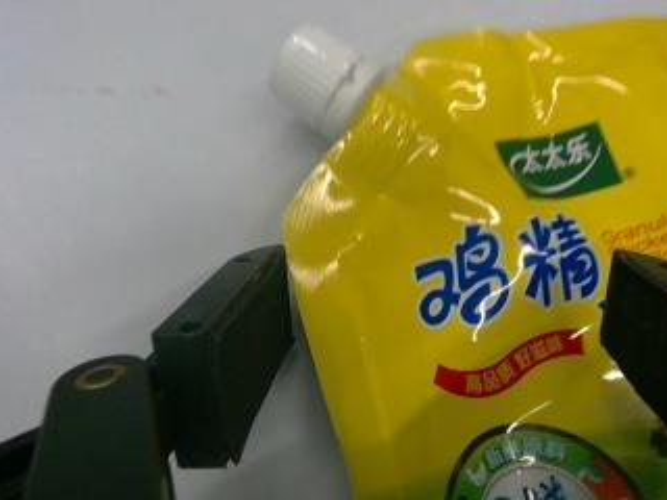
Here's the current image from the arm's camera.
I need the width of the white cap. Report lengths in inches. Just the number. 0.9
What's the depth to the white cap (inches)? Just the number. 4.1
